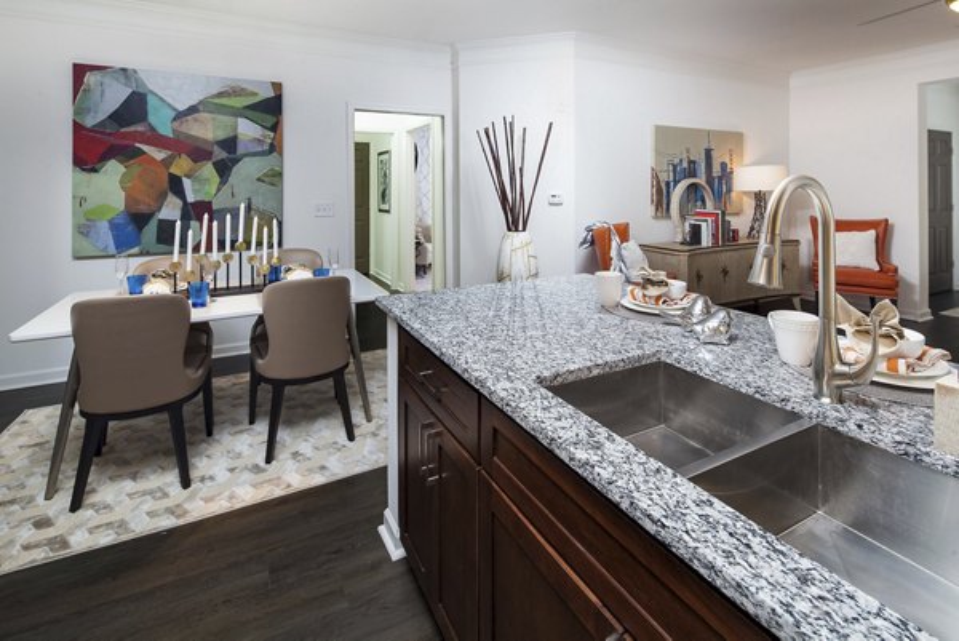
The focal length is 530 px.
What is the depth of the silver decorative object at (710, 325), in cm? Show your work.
Opposite edges: (691, 329), (732, 329)
Real span ≈ 10.2 cm
Apparent span = 732 - 691 = 41 px
Distance from the camera = focal length · real span / apparent span = 530 · 10.2 / 41 = 131.9 cm
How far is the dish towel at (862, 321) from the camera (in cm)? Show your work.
Opposite edges: (838, 326), (901, 326)
Real span ≈ 12.6 cm
Apparent span = 901 - 838 = 63 px
Distance from the camera = focal length · real span / apparent span = 530 · 12.6 / 63 = 106.0 cm
